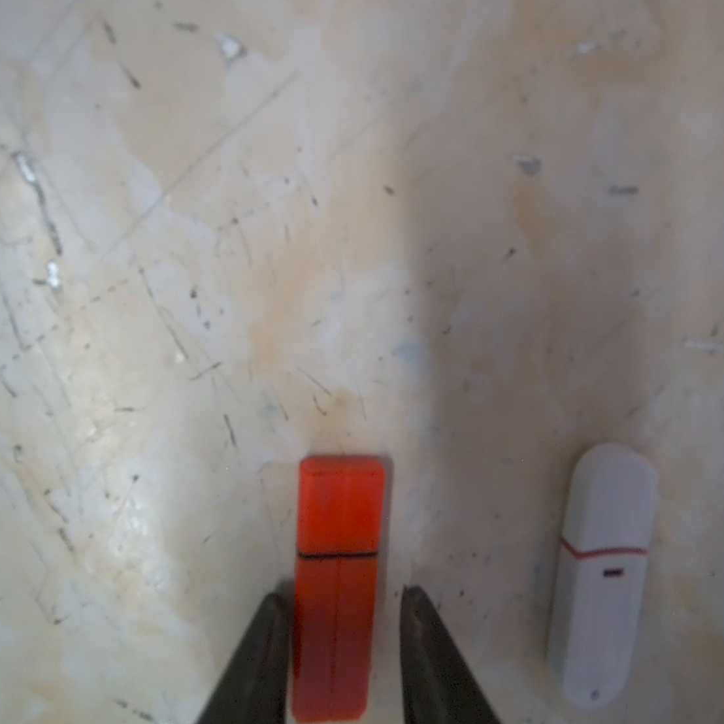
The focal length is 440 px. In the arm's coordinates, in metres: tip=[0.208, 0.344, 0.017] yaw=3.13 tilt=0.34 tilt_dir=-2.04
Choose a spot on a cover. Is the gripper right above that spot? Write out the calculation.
Cover: at (342, 506)
Going straight down, the gripper lands at: (345, 617)
Offset right in the image ≈ -0.001 m
Offset up in the image ≈ 0.026 m
Image right, in the arm's axes = (cos(yaw), sin(yaw)) = (cos(3.13), sin(3.13)) = (-1.000, 0.012)
Image up, in the arm's axes = (-sin(yaw), cos(yaw)) = (-0.012, -1.000)
Move = offset right * image right + offset up * image up = -0.001 * (-1.000, 0.012) + 0.026 * (-0.012, -1.000) = (0.001, -0.026) m
Target = tip + move = (0.208, 0.344) + (0.001, -0.026) = (0.209, 0.318) m
Length of the move = sqrt(0.001^2 + (-0.026)^2) = 0.026 m
Lined up (within 0.02 m)? 0.026 >= 0.02, so no
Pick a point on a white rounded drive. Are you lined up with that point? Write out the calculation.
White rounded drive: at (601, 571)
Going straight down, the gripper lands at: (345, 617)
Offset right in the image ≈ 0.059 m
Offset up in the image ≈ 0.008 m
Image right, in the arm's axes = (cos(yaw), sin(yaw)) = (cos(3.13), sin(3.13)) = (-1.000, 0.012)
Image up, in the arm's axes = (-sin(yaw), cos(yaw)) = (-0.012, -1.000)
Move = offset right * image right + offset up * image up = 0.059 * (-1.000, 0.012) + 0.008 * (-0.012, -1.000) = (-0.059, -0.007) m
Target = tip + move = (0.208, 0.344) + (-0.059, -0.007) = (0.149, 0.337) m
Length of the move = sqrt((-0.059)^2 + (-0.007)^2) = 0.059 m
Lined up (within 0.02 m)? 0.059 >= 0.02, so no
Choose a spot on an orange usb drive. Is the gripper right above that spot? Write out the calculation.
Orange usb drive: at (337, 591)
Going straight down, the gripper lands at: (345, 617)
Offset right in the image ≈ -0.002 m
Offset up in the image ≈ 0.008 m
Image right, in the arm's axes = (cos(yaw), sin(yaw)) = (cos(3.13), sin(3.13)) = (-1.000, 0.012)
Image up, in the arm's axes = (-sin(yaw), cos(yaw)) = (-0.012, -1.000)
Move = offset right * image right + offset up * image up = -0.002 * (-1.000, 0.012) + 0.008 * (-0.012, -1.000) = (0.002, -0.008) m
Target = tip + move = (0.208, 0.344) + (0.002, -0.008) = (0.210, 0.336) m
Length of the move = sqrt(0.002^2 + (-0.008)^2) = 0.008 m
Lined up (within 0.02 m)? 0.008 < 0.02, so yes
